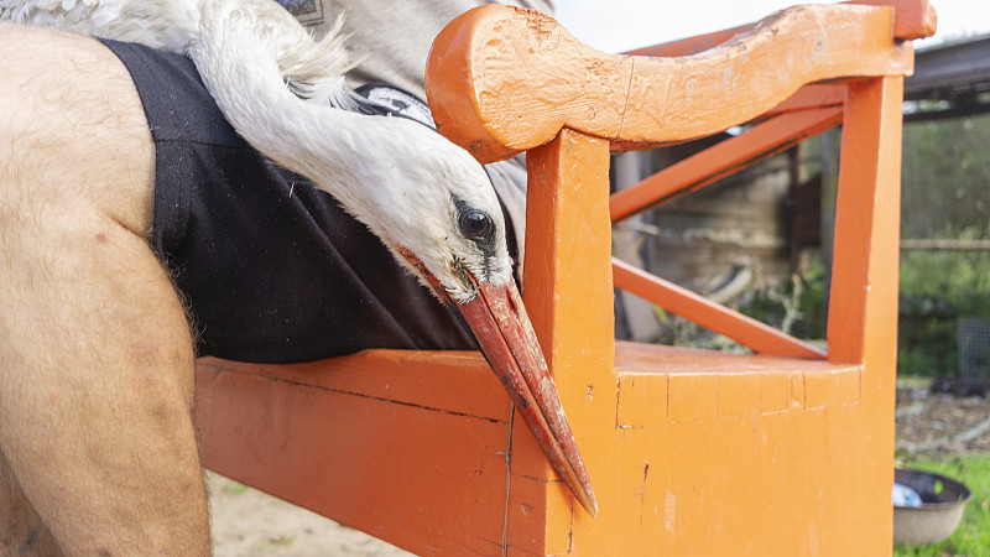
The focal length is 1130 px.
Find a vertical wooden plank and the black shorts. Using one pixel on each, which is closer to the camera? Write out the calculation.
Vertical wooden plank: pixel (868, 222), depth ≈ 96.2 cm
Black shorts: pixel (267, 241), depth ≈ 80.3 cm
Depths: 80.3 < 96.2
Answer: black shorts
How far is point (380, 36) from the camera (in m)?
1.009
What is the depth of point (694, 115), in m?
0.765
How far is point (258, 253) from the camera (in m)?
0.801
